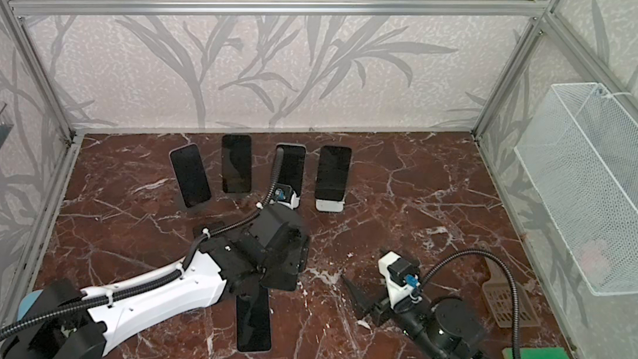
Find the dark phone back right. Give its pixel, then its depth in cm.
(329, 188), 104.7 cm
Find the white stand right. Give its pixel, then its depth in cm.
(322, 205), 107.5 cm
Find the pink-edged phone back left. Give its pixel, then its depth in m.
(187, 160), 0.991 m
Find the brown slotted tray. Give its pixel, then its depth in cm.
(525, 315), 89.9 cm
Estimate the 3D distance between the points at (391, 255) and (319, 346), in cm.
28.8
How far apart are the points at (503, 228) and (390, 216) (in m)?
0.271
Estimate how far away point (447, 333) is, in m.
0.614
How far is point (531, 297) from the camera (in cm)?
92.7
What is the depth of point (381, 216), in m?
1.069
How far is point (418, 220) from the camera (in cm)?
106.6
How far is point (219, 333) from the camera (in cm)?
88.4
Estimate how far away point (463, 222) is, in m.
1.060
